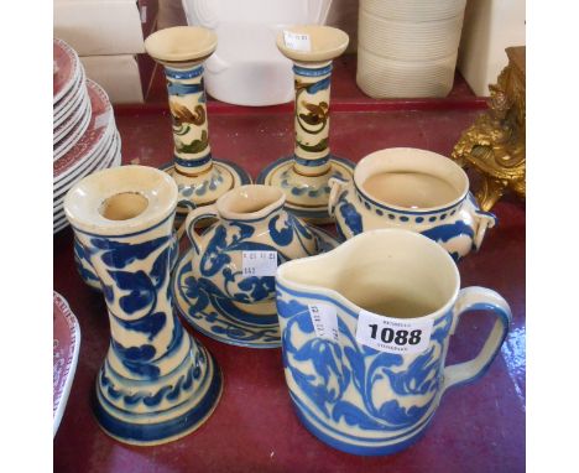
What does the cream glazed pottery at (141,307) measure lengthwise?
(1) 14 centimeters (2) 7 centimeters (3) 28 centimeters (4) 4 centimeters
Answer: 1
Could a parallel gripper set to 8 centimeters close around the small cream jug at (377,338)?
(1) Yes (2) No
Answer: 2
